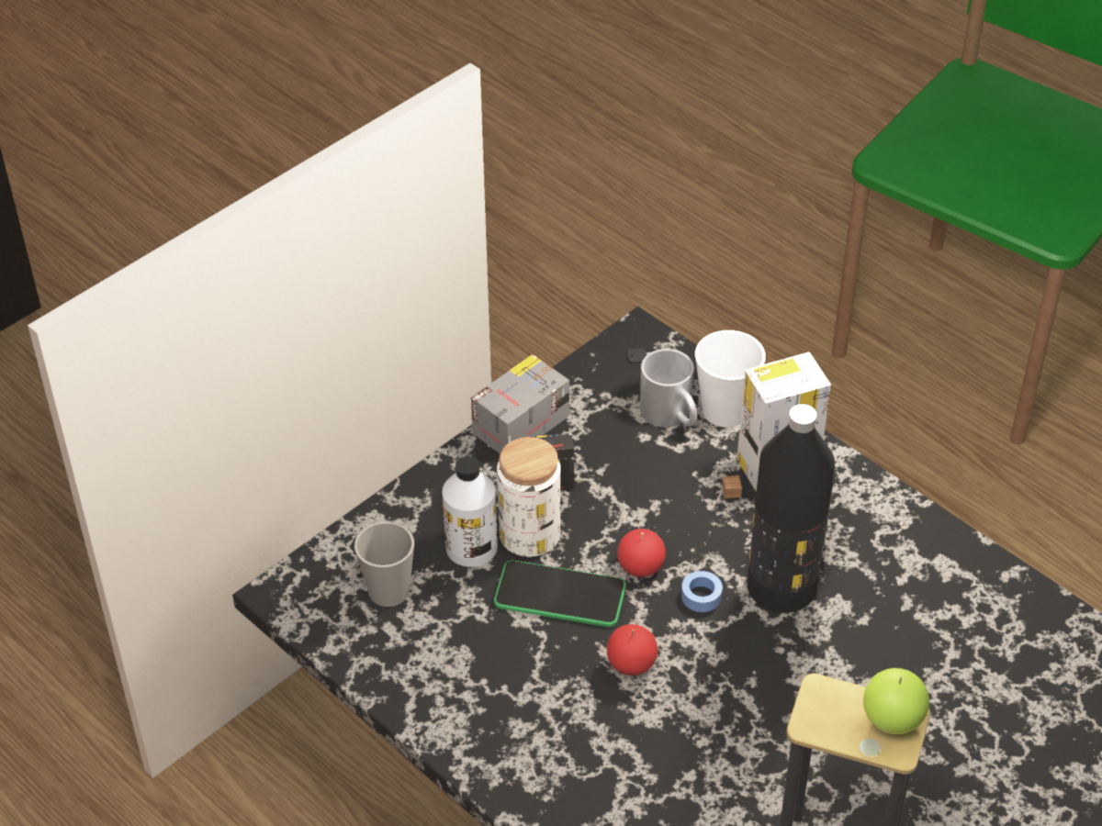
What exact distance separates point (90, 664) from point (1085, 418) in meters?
1.846

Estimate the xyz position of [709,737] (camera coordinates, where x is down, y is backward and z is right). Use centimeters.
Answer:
(38.2, -239.8, 18.6)

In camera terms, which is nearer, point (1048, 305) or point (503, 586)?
point (503, 586)

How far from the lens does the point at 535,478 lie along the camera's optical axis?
97.77 inches

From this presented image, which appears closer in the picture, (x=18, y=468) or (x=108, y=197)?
(x=18, y=468)

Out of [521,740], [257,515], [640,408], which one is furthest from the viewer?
[257,515]

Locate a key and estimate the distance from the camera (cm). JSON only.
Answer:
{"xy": [636, 355], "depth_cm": 283.5}

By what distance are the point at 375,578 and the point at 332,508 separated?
0.745 m

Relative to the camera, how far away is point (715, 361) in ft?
9.011

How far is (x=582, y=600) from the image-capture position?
2.530 m

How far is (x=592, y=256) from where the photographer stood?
4099 millimetres

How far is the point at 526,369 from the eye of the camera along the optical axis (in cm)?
272.3

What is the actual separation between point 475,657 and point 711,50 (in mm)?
2411

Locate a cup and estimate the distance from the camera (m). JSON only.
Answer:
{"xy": [725, 373], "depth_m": 2.764}

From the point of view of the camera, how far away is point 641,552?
252.8 centimetres

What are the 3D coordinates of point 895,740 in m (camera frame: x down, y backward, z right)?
(0.334, -2.081, 0.352)

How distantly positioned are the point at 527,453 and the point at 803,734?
582 mm

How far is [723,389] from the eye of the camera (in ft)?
8.790

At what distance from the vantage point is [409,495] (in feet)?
8.737
